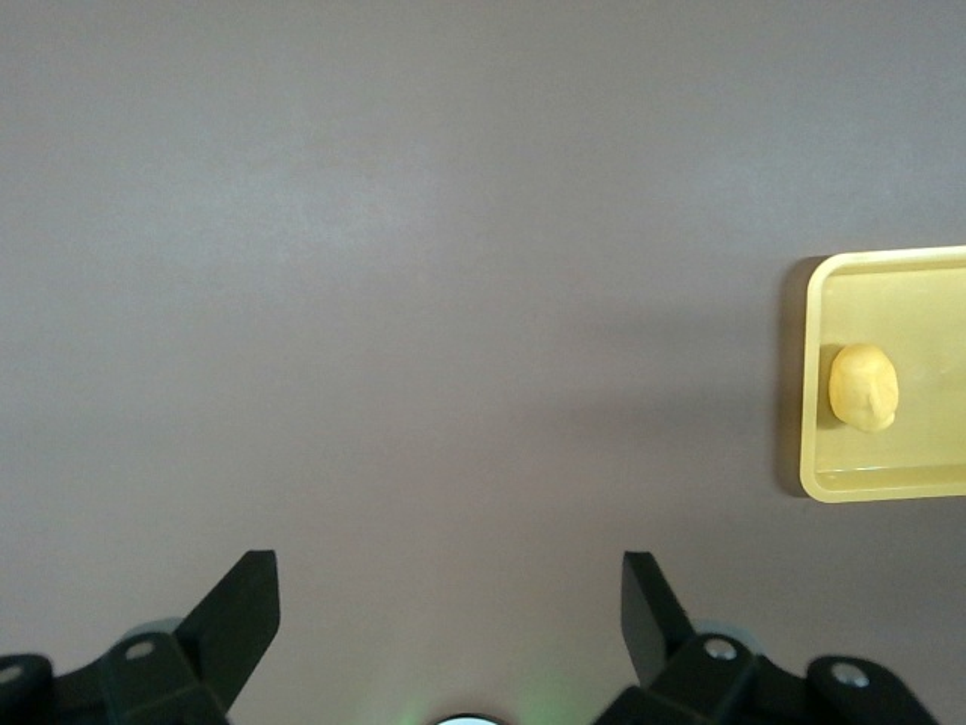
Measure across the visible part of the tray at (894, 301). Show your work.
Physical size ≈ 26.3 cm
Opposite edges: (882, 251), (882, 499)
Apparent size = 499 − 251 = 248 px
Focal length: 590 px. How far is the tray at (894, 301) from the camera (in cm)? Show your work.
Distance = focal length × physical size ÷ apparent size = 590 × 26.3 ÷ 248 = 62.6 cm
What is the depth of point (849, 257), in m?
0.580
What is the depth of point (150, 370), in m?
0.631
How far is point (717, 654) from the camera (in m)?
0.104
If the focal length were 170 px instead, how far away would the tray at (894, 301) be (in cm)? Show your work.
Distance = focal length × physical size ÷ apparent size = 170 × 26.3 ÷ 248 = 18.0 cm
